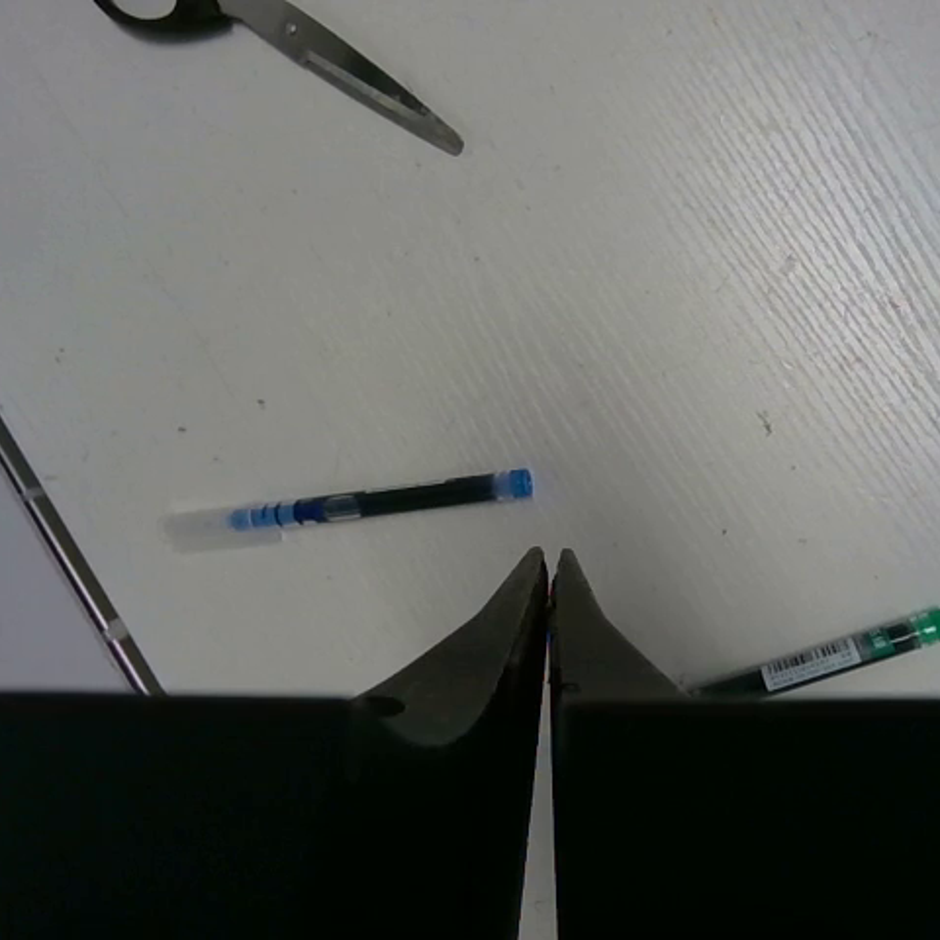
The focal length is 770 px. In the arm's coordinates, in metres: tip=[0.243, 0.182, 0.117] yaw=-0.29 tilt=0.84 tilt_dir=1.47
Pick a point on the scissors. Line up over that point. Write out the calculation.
Scissors: at (361, 79)
Going straight down, the gripper lands at: (627, 512)
Gap right in the picture: about -0.091 m
Gap up in the picture: about 0.143 m
Picture right, in the arm's axes = (cos(yaw), sin(yaw)) = (cos(-0.29), sin(-0.29)) = (0.958, -0.286)
Picture up, in the arm's axes = (-sin(yaw), cos(yaw)) = (0.286, 0.958)
Move = gap right * picture right + gap up * picture up = -0.091 * (0.958, -0.286) + 0.143 * (0.286, 0.958) = (-0.046, 0.163) m
Target = tip + move = (0.243, 0.182) + (-0.046, 0.163) = (0.197, 0.345) m
Distance to move = sqrt((-0.046)^2 + 0.163^2) = 0.169 m
Already lined up (within 0.02 m)? 0.169 >= 0.02, so no
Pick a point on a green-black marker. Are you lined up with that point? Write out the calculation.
Green-black marker: at (927, 627)
Going straight down, the gripper lands at: (627, 512)
Gap right in the picture: about 0.093 m
Gap up in the picture: about -0.032 m
Picture right, in the arm's axes = (cos(yaw), sin(yaw)) = (cos(-0.29), sin(-0.29)) = (0.958, -0.286)
Picture up, in the arm's axes = (-sin(yaw), cos(yaw)) = (0.286, 0.958)
Move = gap right * picture right + gap up * picture up = 0.093 * (0.958, -0.286) + (-0.032) * (0.286, 0.958) = (0.080, -0.057) m
Target = tip + move = (0.243, 0.182) + (0.080, -0.057) = (0.323, 0.125) m
Distance to move = sqrt(0.080^2 + (-0.057)^2) = 0.098 m
Lined up (within 0.02 m)? 0.098 >= 0.02, so no
